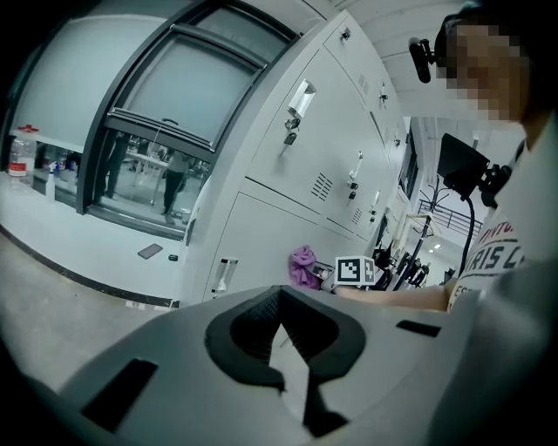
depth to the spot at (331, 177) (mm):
358
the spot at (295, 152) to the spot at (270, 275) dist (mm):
332
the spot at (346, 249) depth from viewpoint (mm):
590
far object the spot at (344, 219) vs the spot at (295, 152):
spot at (344, 219)
